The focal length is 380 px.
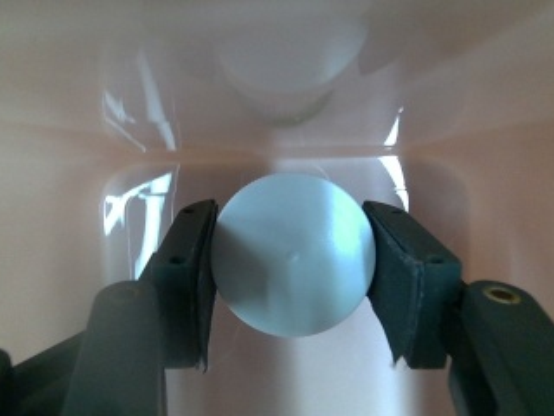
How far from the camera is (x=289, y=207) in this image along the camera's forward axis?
81 mm

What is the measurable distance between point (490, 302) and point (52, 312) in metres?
0.167

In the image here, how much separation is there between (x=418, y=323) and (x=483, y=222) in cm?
8.8

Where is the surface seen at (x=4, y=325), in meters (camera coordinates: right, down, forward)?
(-0.122, 0.052, 0.161)

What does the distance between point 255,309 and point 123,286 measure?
28mm

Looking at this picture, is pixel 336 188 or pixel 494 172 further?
pixel 494 172

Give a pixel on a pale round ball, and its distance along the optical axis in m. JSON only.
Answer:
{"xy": [293, 253], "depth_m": 0.080}

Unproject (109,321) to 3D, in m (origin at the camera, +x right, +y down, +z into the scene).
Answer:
(-0.027, 0.019, 0.060)

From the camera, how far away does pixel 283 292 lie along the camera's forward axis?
81mm

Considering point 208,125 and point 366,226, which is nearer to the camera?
point 366,226

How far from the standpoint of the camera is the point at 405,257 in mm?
75

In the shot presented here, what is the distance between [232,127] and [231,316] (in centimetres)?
7.7

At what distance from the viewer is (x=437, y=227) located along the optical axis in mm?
144

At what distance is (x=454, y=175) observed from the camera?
144mm

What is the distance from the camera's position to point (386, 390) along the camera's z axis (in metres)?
0.148

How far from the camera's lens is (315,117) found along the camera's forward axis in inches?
5.93

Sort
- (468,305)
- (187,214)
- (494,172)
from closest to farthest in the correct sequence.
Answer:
(468,305)
(187,214)
(494,172)

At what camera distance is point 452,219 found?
14.3 cm
